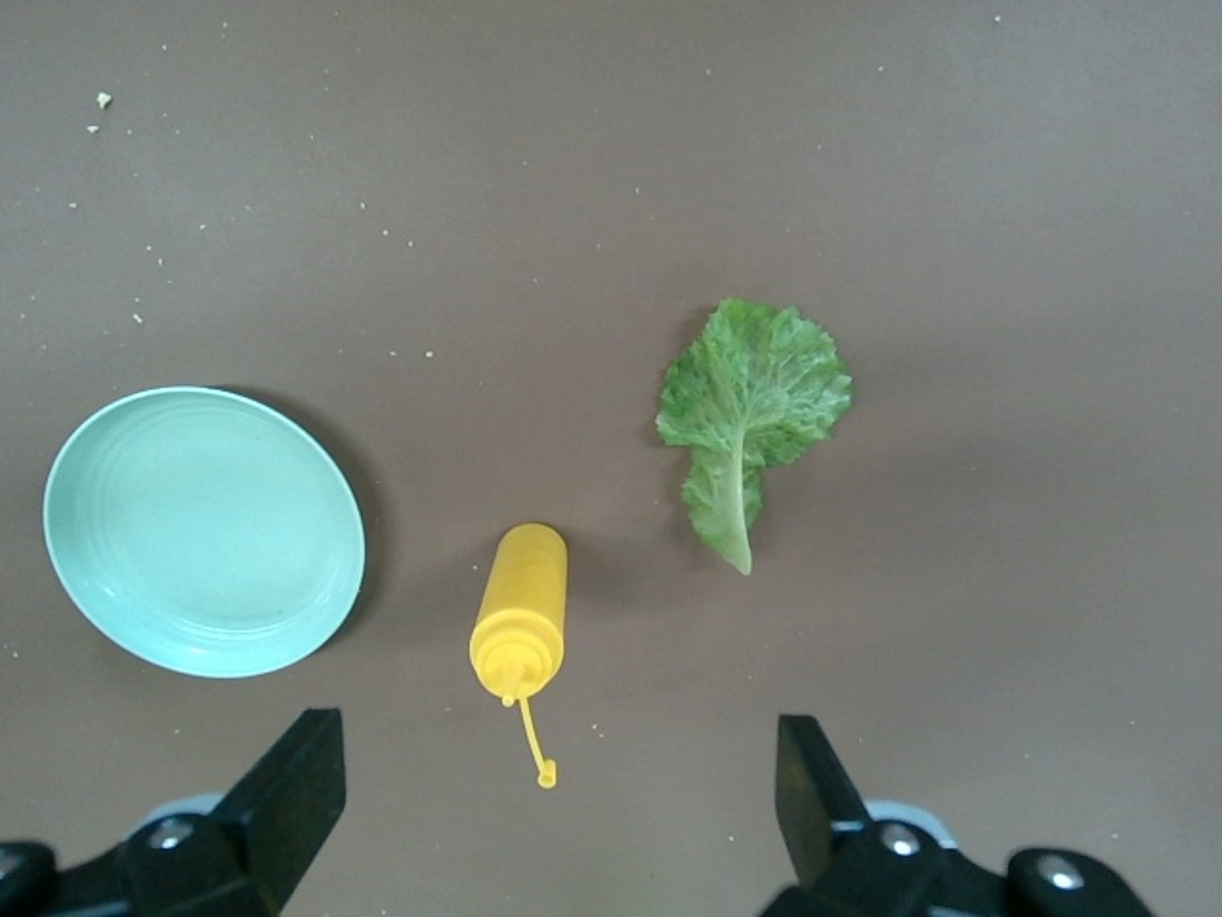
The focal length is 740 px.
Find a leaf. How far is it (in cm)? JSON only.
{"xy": [751, 411], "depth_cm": 46.7}
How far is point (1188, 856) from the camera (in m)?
0.604
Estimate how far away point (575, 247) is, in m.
0.453
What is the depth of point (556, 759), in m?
0.553
